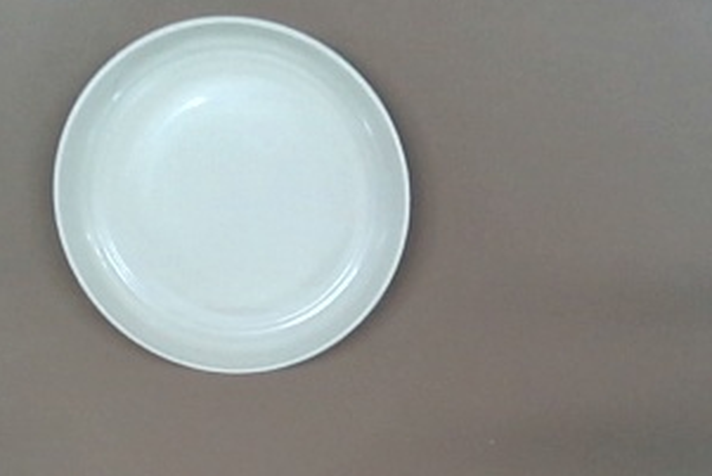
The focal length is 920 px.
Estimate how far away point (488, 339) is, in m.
0.564
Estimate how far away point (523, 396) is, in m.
0.576
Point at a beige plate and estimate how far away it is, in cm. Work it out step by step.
Pixel: (232, 195)
Edges: (53, 196), (412, 196)
Size in the image = 412 - 53 = 359 px
True size ~ 20.1 cm
Distance from the camera = focal length * true size / size in the image = 920 * 20.1 / 359 = 51.5 cm
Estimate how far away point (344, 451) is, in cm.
58.6
